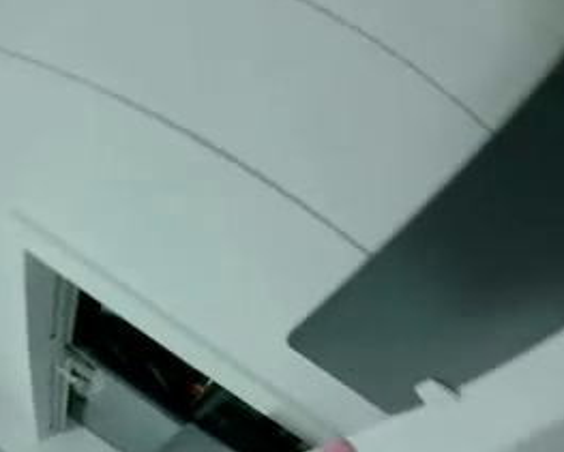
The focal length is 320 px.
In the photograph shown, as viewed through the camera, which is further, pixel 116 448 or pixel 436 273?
pixel 116 448

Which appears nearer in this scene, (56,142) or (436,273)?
(436,273)

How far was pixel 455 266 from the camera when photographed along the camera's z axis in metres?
0.352

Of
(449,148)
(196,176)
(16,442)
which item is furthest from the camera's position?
(16,442)

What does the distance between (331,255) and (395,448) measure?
14.72 inches

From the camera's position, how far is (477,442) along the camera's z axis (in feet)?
1.092

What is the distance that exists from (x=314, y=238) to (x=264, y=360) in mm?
370

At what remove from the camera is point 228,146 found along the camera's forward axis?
64.4cm

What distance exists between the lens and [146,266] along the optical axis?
78.8cm

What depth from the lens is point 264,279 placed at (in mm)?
727

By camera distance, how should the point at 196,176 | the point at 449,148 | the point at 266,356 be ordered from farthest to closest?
the point at 266,356 > the point at 196,176 > the point at 449,148

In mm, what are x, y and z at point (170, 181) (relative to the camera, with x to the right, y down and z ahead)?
(-233, -105, 692)

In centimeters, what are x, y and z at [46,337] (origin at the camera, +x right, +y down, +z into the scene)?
(-112.5, 48.0, 121.6)

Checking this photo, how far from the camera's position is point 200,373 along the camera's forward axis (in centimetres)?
148.6

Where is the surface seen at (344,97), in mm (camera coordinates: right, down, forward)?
(106, -215, 574)

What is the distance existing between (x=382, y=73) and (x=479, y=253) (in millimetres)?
340

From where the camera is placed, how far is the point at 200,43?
58.5 cm

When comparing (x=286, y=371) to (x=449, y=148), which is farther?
(x=286, y=371)

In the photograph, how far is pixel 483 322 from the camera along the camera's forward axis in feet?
1.209

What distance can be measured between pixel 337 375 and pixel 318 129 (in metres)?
0.410

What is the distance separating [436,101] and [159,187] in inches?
21.50

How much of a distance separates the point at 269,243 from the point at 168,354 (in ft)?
3.819

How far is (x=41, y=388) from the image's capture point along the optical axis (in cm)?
139.4
